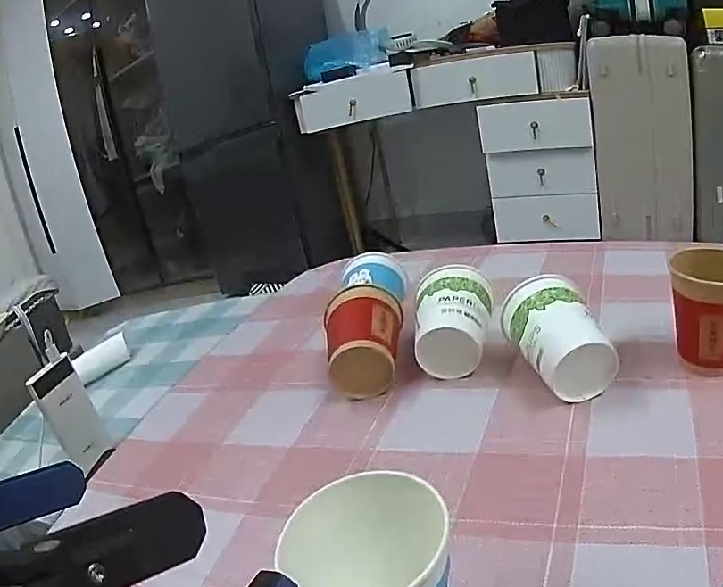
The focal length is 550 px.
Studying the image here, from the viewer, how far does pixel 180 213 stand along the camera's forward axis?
248.5 centimetres

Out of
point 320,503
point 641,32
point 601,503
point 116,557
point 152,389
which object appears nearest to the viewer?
point 116,557

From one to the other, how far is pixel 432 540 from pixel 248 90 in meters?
2.004

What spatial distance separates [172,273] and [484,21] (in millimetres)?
1813

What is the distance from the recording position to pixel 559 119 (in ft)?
5.131

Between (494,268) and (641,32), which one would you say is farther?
(641,32)

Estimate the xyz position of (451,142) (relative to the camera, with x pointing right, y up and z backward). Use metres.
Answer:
(0.339, 0.640, -2.221)

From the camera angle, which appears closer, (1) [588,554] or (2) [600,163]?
(1) [588,554]

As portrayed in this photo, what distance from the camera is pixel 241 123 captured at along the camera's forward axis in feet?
6.611

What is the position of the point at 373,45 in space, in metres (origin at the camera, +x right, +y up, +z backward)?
(-0.011, 0.997, -2.042)

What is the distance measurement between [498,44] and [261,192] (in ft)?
3.307

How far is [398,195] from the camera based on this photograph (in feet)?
7.953

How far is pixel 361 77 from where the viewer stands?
69.14 inches

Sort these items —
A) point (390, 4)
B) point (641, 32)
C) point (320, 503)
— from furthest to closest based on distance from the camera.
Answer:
point (390, 4), point (641, 32), point (320, 503)

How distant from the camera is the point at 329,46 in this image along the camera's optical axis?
2.004 m

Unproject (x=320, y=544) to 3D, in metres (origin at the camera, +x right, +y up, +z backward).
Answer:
(-0.021, -0.106, -0.220)

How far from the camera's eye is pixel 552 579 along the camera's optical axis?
0.783 ft

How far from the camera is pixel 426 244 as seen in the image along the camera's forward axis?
2270mm

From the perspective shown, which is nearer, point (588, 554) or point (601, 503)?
point (588, 554)

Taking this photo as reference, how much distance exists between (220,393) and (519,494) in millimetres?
343

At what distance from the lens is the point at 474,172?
2240mm

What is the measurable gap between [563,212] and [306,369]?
4.575 ft

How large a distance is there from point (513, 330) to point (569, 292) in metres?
0.052
